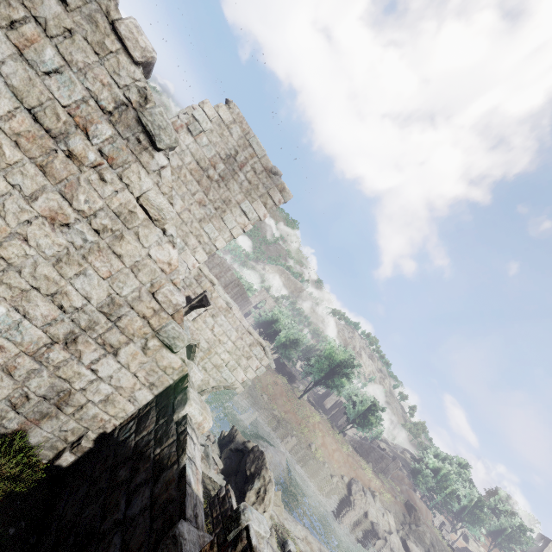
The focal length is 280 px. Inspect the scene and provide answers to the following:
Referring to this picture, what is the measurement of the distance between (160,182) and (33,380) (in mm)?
4571

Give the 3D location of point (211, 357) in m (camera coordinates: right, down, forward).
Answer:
(-2.85, 3.61, 12.23)

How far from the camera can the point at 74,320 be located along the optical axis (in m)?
5.37

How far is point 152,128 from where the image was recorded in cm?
504

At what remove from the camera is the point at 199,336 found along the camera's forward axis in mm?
11961

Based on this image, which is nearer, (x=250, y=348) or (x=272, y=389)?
(x=250, y=348)

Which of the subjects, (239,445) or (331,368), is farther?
(331,368)

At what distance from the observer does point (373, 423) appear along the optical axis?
156 ft

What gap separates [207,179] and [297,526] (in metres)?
18.3

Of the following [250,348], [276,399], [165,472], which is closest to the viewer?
[165,472]

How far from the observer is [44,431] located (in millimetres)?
5656

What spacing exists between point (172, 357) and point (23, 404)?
278 centimetres

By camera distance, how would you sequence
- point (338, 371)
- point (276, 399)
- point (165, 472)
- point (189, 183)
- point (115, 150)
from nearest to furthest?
point (165, 472) < point (115, 150) < point (189, 183) < point (276, 399) < point (338, 371)

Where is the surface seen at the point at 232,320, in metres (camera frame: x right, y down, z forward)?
(-1.94, 1.98, 12.30)

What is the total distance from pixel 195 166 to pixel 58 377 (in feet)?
25.1

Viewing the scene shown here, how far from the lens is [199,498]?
4309mm

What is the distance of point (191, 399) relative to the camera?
218 inches

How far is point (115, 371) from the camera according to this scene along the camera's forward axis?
5.92 metres

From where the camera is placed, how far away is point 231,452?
13203mm

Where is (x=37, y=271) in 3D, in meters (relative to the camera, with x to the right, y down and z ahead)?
(-4.28, -0.09, 4.95)

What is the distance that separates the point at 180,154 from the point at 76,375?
7.67m

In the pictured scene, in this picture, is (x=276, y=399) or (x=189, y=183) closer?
(x=189, y=183)

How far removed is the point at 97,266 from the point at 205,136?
22.5ft
